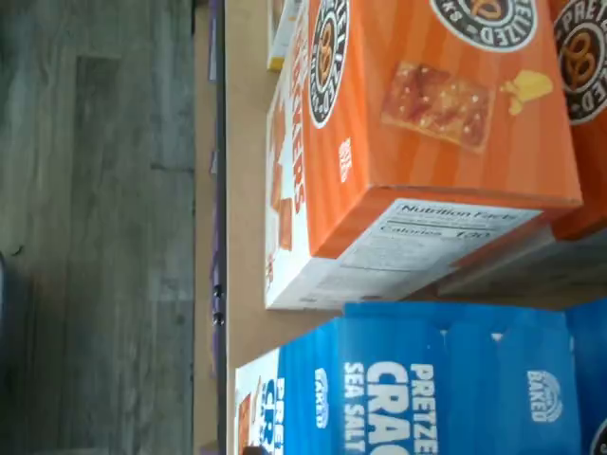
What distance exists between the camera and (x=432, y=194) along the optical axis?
172mm

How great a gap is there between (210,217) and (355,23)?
885mm

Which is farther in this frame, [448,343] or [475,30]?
[475,30]

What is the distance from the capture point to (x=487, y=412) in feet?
0.48

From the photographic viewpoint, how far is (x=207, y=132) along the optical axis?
1.11 metres

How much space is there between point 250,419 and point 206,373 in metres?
0.72

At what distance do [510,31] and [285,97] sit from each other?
5.61 inches

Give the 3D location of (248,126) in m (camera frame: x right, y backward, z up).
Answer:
(-0.044, -0.397, 0.077)

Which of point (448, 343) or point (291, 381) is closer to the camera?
point (448, 343)

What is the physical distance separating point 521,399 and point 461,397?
18 mm

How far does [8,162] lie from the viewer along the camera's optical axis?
1.07 m

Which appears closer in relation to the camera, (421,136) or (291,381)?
(421,136)

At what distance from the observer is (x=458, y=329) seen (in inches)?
5.99

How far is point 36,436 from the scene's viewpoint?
942 mm

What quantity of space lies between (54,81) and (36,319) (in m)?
0.47

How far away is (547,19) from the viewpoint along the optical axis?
19.9cm

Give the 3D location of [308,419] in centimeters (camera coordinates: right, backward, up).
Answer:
(-0.1, -17.1, -5.4)

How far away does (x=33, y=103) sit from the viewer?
3.653 ft

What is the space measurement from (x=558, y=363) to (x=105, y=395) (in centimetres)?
95.4

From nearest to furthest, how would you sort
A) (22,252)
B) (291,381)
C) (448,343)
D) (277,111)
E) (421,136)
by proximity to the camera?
1. (448,343)
2. (421,136)
3. (291,381)
4. (277,111)
5. (22,252)

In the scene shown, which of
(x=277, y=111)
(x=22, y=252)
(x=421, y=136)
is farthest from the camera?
(x=22, y=252)

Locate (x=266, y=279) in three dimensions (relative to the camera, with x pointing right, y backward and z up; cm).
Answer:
(-2.9, -35.8, -2.6)

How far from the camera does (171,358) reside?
1.03 metres
